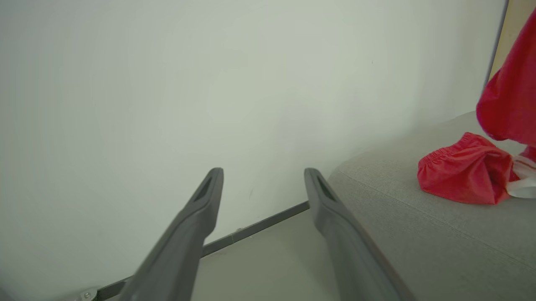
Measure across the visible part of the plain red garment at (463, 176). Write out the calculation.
Actual span ~ 14.2 cm
Edge pixels: (461, 202), (468, 132)
Span in pixels = sqrt((468 - 461)**2 + (202 - 132)**2) = 70 px
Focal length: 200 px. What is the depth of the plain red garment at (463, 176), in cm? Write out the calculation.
Distance = focal length * actual span / span in pixels = 200 * 14.2 / 70 = 40.6 cm
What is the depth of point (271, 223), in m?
0.917
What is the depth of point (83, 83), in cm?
48.0
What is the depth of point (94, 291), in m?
0.616
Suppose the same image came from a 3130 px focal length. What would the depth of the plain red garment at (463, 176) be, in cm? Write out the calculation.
Distance = focal length * actual span / span in pixels = 3130 * 14.2 / 70 = 634.9 cm
